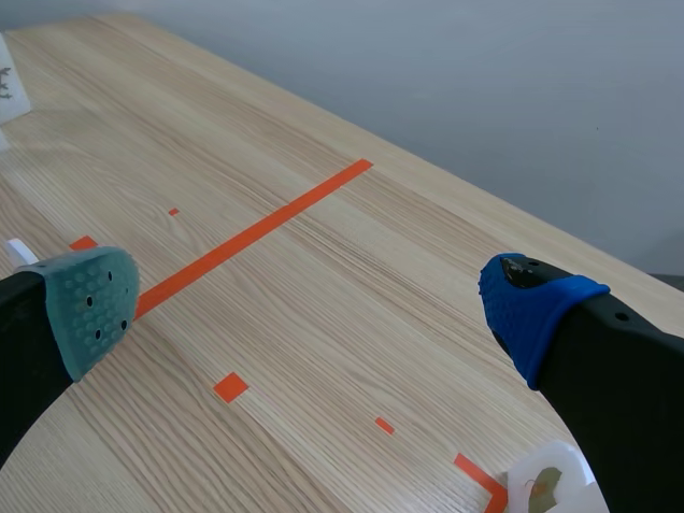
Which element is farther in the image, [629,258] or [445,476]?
[629,258]

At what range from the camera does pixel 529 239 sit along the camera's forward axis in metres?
0.484

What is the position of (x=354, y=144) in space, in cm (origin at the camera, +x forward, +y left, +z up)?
(58.0, -1.7, 15.4)

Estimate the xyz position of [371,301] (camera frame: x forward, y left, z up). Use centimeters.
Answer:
(39.8, -2.8, -4.3)

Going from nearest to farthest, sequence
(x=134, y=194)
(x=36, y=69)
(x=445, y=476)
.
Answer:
(x=445, y=476) < (x=134, y=194) < (x=36, y=69)

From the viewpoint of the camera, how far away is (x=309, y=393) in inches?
12.97

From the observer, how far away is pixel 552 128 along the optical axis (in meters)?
1.029

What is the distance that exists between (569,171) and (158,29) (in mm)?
1040

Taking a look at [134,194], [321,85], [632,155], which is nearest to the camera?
[134,194]

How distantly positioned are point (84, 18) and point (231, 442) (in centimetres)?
84.9

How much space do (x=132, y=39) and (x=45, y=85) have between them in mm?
201

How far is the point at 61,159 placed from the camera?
0.491 meters

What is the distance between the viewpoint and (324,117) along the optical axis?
2.035 feet

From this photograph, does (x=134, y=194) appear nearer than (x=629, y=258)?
Yes

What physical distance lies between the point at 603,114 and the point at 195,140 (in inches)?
37.80

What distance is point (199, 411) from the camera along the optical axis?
1.019ft

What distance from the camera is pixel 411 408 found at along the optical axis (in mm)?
330

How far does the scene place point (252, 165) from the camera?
0.523 meters

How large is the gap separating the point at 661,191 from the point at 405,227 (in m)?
1.104

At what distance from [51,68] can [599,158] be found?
121.6cm

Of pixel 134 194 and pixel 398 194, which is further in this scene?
pixel 398 194

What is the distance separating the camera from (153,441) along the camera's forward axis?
29.3cm

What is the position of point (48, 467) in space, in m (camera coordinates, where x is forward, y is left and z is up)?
(0.276, 0.192, -0.138)
